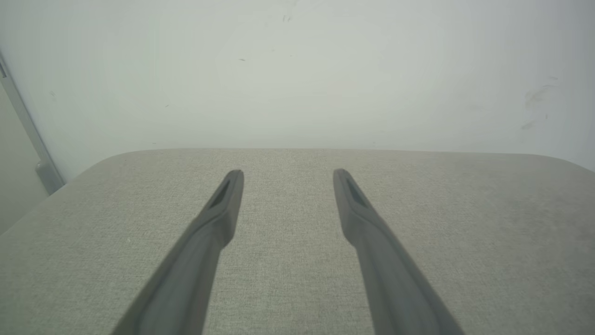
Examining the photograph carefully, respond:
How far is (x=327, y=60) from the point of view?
0.579 meters

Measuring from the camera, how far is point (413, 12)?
1.763ft

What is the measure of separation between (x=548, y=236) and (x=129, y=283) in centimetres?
50.0

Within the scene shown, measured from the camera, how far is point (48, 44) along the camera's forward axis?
536mm

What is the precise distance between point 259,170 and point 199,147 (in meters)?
0.357

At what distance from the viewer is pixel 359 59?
58.1cm

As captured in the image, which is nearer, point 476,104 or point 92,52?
point 92,52

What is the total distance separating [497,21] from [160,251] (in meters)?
0.854

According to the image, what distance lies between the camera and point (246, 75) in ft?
1.934

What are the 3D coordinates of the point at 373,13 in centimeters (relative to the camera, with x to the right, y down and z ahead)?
(18.1, -34.2, 53.5)

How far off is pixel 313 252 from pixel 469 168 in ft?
1.220

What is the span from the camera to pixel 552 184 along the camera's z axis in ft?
1.286

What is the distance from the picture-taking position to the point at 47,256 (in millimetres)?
244

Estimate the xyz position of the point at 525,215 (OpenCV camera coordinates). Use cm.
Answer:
(32.9, 8.3, 31.4)

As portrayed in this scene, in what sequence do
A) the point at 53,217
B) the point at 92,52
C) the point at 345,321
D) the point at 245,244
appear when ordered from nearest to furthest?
the point at 345,321 < the point at 245,244 < the point at 53,217 < the point at 92,52

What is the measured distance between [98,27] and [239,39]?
1.103 ft

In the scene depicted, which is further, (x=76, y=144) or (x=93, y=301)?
(x=76, y=144)

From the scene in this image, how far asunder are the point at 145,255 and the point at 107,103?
57.0 centimetres

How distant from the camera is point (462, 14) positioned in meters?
0.543

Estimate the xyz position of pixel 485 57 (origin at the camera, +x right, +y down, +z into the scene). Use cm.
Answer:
(50.4, -26.8, 58.9)

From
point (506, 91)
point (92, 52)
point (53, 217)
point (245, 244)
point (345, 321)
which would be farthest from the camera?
point (506, 91)

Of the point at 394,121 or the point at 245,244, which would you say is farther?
the point at 394,121

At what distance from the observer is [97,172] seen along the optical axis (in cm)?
41.0
